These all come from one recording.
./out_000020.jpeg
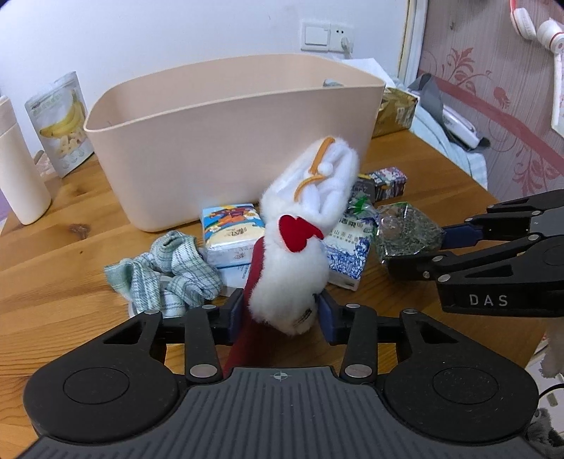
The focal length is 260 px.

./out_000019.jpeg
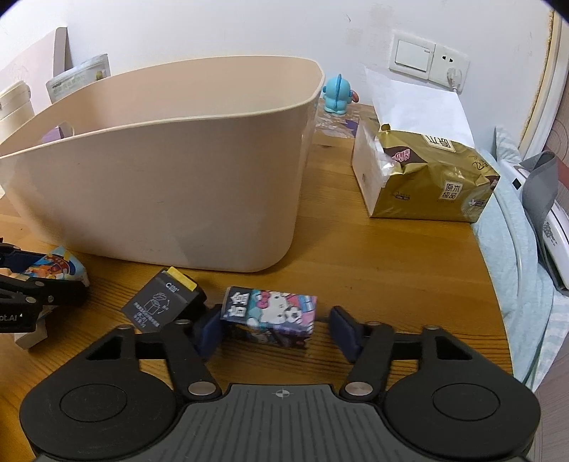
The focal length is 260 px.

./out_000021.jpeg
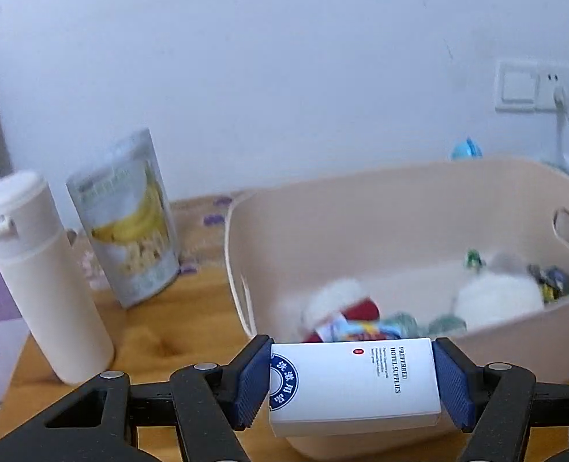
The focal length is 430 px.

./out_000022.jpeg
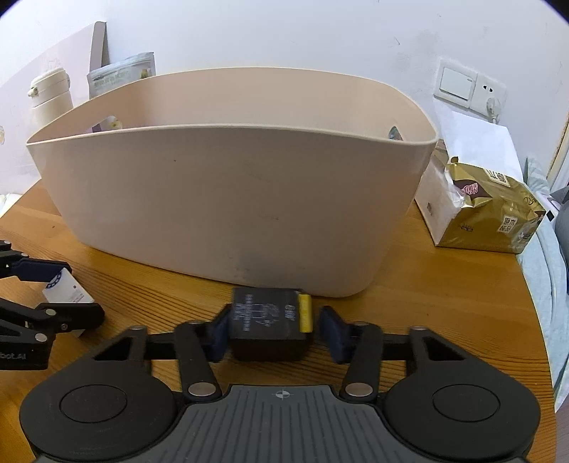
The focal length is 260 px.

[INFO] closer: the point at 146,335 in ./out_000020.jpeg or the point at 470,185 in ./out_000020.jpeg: the point at 146,335 in ./out_000020.jpeg
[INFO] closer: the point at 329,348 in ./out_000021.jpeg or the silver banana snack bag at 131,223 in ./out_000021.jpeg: the point at 329,348 in ./out_000021.jpeg
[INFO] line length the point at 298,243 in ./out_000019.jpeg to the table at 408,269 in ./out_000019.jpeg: 91mm
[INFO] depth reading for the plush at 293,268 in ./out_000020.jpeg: 130mm
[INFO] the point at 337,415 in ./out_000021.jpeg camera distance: 124mm
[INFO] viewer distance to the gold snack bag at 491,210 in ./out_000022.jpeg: 178mm
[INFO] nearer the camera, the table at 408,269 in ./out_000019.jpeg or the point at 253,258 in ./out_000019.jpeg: the point at 253,258 in ./out_000019.jpeg
